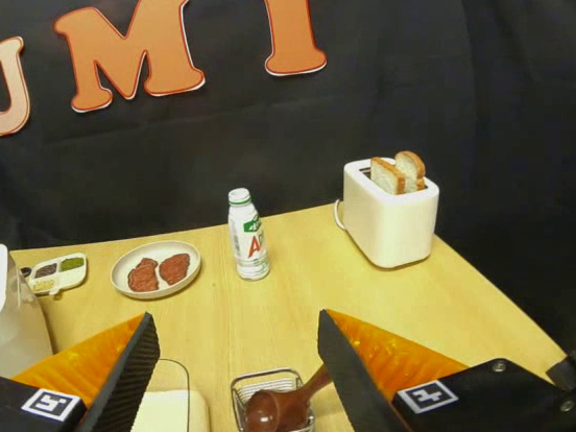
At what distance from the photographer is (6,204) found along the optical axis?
2.673 feet

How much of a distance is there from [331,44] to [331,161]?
0.361 m

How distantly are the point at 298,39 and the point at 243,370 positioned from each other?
821 mm

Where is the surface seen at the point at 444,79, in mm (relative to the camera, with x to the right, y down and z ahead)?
(491, -436, 862)

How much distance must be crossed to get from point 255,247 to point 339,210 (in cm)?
32.6

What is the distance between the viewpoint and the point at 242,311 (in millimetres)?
566

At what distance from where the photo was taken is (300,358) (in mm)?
450

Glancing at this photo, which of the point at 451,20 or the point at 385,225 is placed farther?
the point at 451,20

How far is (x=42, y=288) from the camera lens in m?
0.631

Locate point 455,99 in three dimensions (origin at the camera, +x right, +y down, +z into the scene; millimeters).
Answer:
(536, -378, 895)

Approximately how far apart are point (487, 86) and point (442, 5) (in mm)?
310

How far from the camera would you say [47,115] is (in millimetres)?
711

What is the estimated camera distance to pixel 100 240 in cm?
93.1

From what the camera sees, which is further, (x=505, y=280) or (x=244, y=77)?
(x=505, y=280)

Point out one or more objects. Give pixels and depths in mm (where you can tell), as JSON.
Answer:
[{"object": "wire chopstick holder", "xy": [274, 414]}, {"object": "pale rice container", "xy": [163, 423], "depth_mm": 341}, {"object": "toaster", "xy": [389, 216], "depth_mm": 557}, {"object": "bottle", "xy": [246, 235], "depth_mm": 599}]

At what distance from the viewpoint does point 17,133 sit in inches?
28.08

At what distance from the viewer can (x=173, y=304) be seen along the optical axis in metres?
0.599

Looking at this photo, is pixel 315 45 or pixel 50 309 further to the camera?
pixel 315 45
